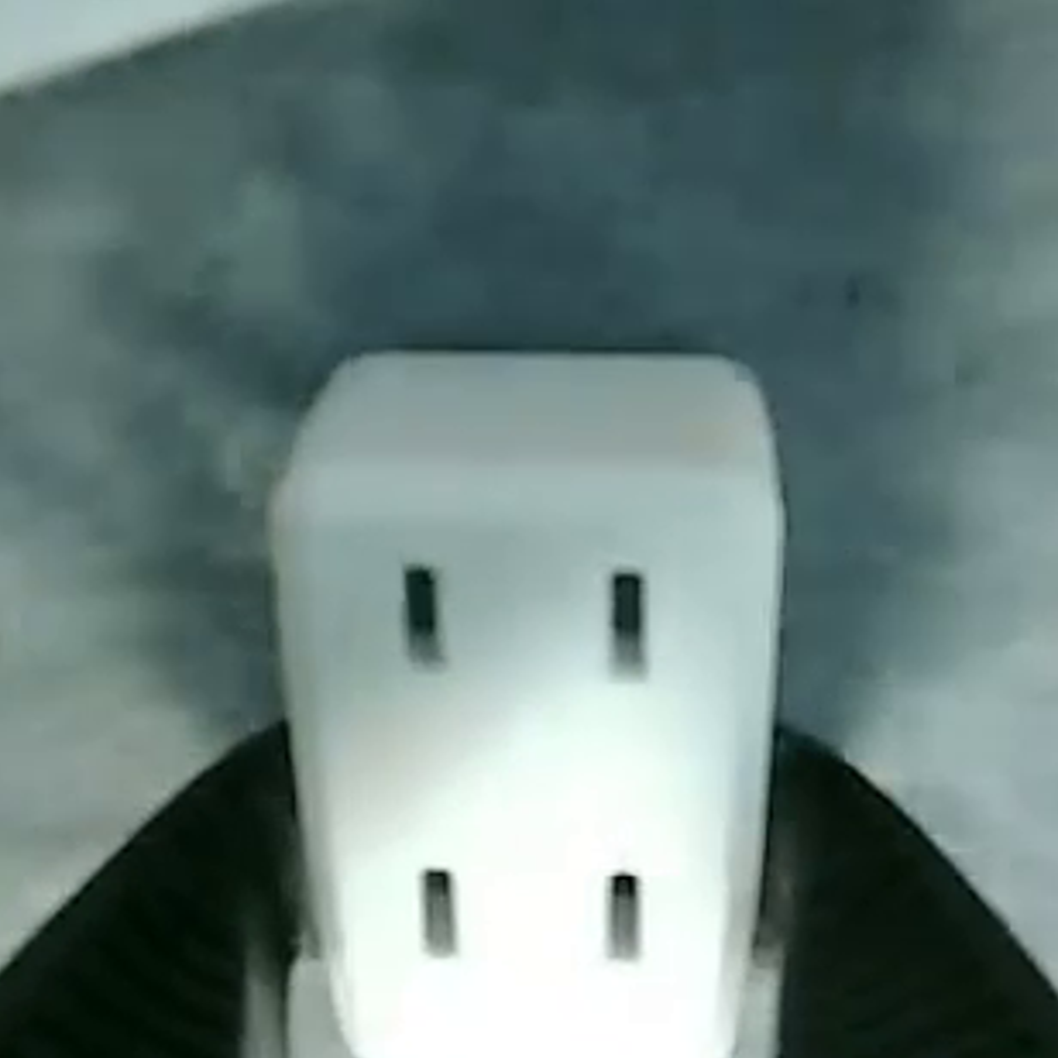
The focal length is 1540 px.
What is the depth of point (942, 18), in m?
0.102
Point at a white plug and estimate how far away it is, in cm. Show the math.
Location: (527, 544)
Edges: (294, 725), (771, 732)
Apparent size = sqrt((771 - 294)^2 + (732 - 725)^2) = 477 px
True size ≈ 3.1 cm
Depth = focal length * true size / apparent size = 1540 * 3.1 / 477 = 10.0 cm
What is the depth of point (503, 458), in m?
0.092
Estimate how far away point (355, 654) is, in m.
0.096
